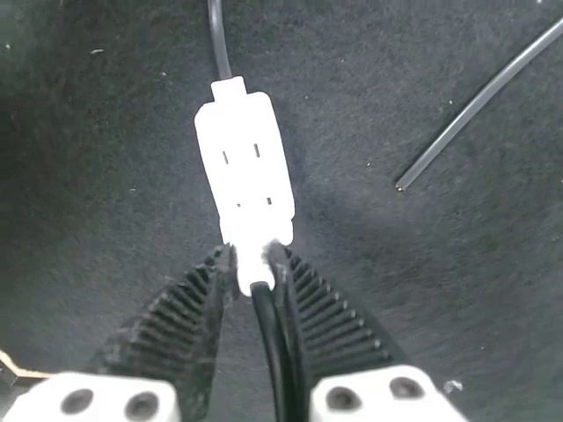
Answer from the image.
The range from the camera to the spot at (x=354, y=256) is 183 millimetres.
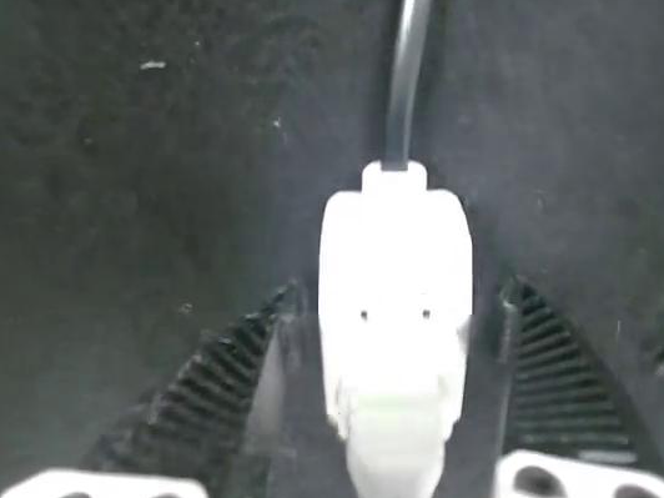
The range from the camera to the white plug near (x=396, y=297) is 105 millimetres.
